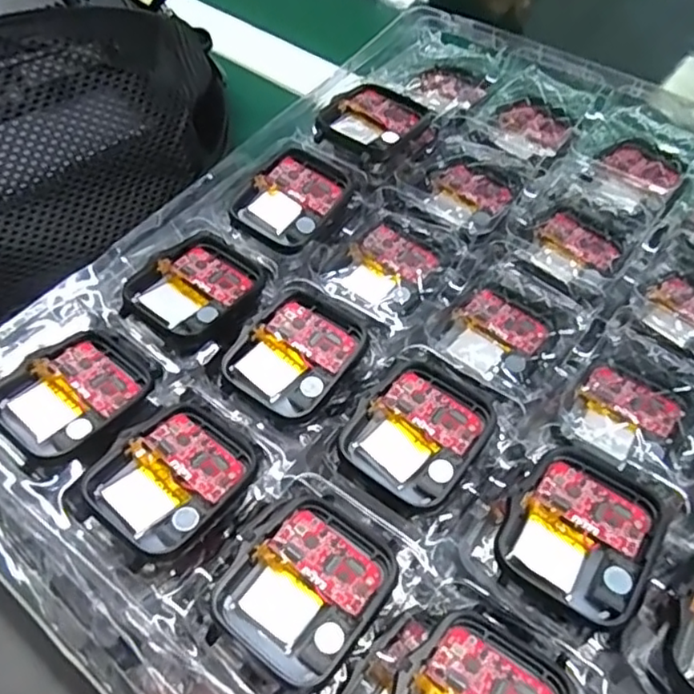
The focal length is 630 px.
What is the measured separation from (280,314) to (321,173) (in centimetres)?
7.1

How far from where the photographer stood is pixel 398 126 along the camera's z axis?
0.269 meters

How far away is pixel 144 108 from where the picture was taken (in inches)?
12.14

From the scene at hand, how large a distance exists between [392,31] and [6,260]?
0.218 m

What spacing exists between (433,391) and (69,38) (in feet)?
0.752

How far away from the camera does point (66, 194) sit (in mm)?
298

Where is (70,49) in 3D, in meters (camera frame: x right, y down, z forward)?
(-0.124, -0.133, 0.281)

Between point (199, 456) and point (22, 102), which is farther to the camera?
point (22, 102)

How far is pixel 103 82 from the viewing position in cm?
29.5

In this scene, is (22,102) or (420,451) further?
(22,102)

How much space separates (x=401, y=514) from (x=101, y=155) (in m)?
0.229

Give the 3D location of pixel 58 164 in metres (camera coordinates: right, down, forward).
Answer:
(-0.134, -0.085, 0.292)

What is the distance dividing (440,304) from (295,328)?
0.054 metres

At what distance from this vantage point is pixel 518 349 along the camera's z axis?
8.89 inches

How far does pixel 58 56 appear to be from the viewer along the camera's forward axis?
27.8cm

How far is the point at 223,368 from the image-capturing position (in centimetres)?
20.8

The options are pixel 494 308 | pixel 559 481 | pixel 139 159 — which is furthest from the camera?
pixel 139 159

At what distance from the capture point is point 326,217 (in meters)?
0.245

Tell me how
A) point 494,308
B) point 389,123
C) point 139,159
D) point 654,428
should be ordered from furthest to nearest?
point 139,159
point 389,123
point 494,308
point 654,428

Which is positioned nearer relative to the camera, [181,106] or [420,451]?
[420,451]

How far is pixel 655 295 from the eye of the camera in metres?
0.241

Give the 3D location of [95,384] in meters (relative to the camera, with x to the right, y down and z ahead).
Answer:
(-0.081, 0.012, 0.203)

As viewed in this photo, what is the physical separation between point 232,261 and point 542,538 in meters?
0.145
